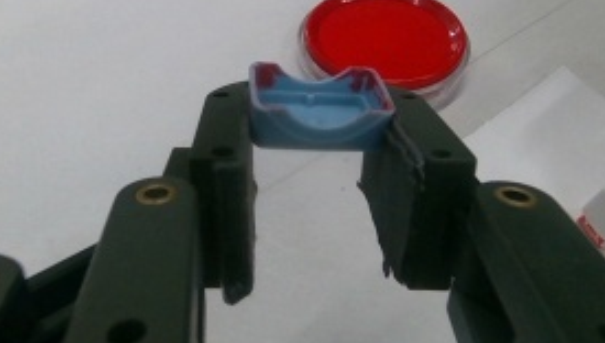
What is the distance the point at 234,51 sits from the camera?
0.241m

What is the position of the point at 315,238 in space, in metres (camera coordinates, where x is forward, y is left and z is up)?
(0.176, -0.005, -0.025)

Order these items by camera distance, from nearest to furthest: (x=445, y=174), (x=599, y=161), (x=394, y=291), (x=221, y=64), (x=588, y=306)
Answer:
(x=588, y=306), (x=445, y=174), (x=394, y=291), (x=599, y=161), (x=221, y=64)

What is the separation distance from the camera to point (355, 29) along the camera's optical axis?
0.231 m

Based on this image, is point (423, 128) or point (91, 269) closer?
point (91, 269)

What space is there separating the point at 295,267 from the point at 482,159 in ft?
0.298

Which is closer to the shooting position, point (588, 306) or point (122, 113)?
point (588, 306)

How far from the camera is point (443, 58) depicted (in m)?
0.220

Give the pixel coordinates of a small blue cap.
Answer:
(320, 108)

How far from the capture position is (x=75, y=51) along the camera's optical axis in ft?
0.783

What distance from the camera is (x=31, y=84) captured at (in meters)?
0.223

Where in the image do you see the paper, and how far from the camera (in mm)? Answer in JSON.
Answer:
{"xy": [548, 130], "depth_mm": 209}

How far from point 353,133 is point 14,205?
15.0 centimetres

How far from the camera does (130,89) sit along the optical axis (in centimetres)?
22.3

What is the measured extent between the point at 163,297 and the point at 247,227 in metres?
0.029

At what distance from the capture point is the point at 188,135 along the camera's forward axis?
0.674ft

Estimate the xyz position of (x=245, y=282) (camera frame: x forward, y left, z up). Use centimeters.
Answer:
(8.7, 1.1, -2.0)

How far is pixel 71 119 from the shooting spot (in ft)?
0.687

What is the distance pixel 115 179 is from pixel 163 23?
105mm
